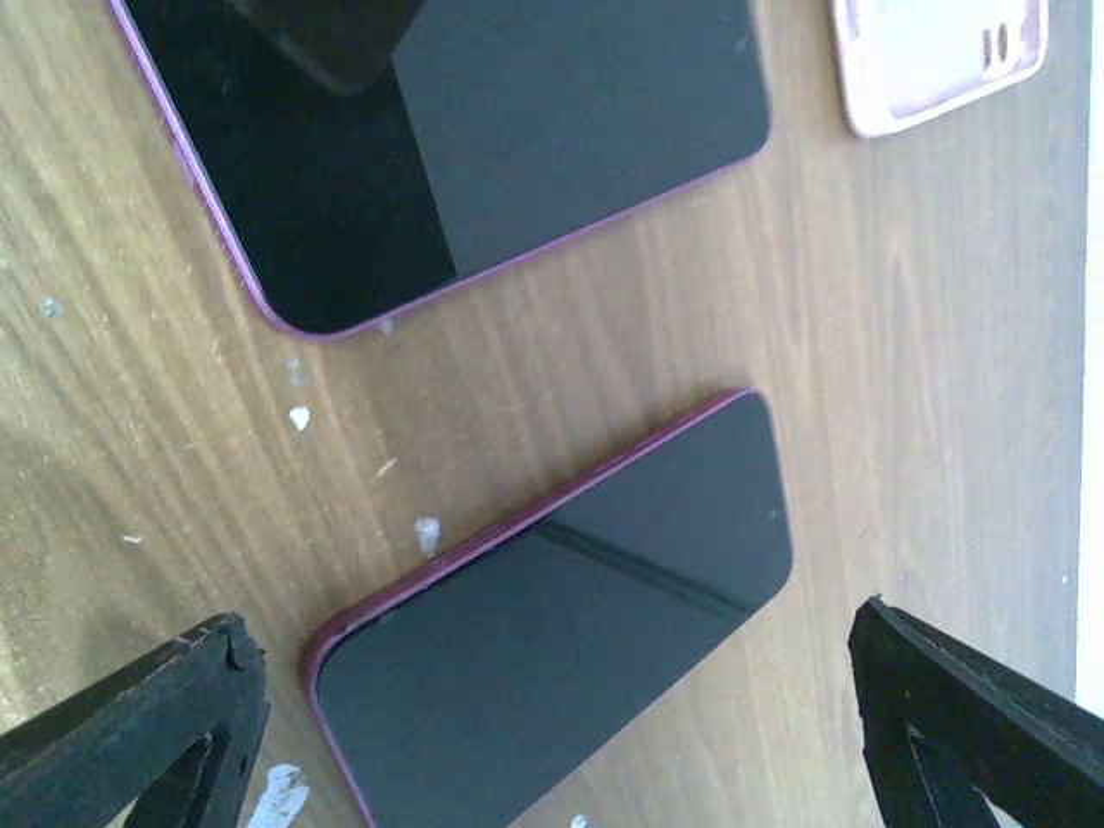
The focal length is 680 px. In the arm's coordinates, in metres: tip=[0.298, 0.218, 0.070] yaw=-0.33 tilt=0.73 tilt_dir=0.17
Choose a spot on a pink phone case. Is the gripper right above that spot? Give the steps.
Pink phone case: at (918, 59)
Spot straight below the gripper: (382, 544)
Gap right in the picture ≈ 0.210 m
Gap up in the picture ≈ 0.141 m
Picture right, in the arm's axes = (cos(yaw), sin(yaw)) = (cos(-0.33), sin(-0.33)) = (0.946, -0.324)
Picture up, in the arm's axes = (-sin(yaw), cos(yaw)) = (0.324, 0.946)
Move = gap right × picture right + gap up × picture up = 0.210 × (0.946, -0.324) + 0.141 × (0.324, 0.946) = (0.244, 0.065) m
Target = tip + move = (0.298, 0.218) + (0.244, 0.065) = (0.542, 0.283) m
Distance to move = √(0.244² + 0.065²) = 0.253 m
Lined up (within 0.02 m)? 0.253 ≥ 0.02, so no
